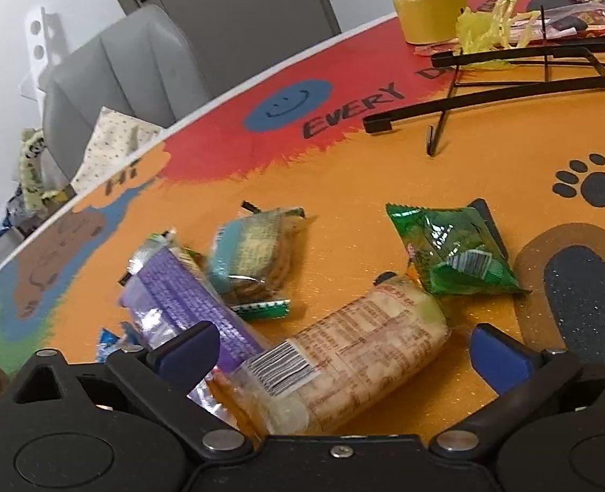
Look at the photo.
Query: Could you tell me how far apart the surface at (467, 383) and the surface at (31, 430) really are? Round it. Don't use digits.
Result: fifteen centimetres
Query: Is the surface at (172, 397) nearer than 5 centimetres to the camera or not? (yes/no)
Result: no
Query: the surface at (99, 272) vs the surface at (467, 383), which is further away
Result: the surface at (99, 272)
